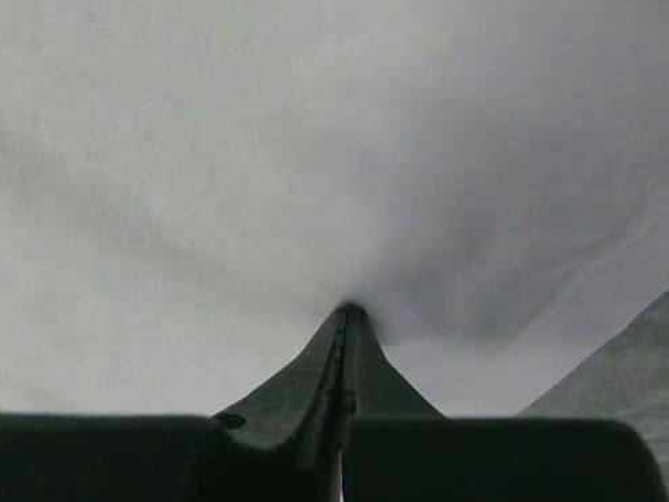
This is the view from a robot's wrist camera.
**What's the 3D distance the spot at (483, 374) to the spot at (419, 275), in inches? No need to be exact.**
roughly 2 inches

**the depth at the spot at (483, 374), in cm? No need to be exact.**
roughly 17 centimetres

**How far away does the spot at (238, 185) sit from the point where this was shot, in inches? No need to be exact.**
roughly 5 inches

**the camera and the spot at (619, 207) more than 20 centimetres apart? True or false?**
false

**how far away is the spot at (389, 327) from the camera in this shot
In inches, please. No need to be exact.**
roughly 6 inches

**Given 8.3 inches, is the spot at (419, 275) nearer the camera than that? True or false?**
true

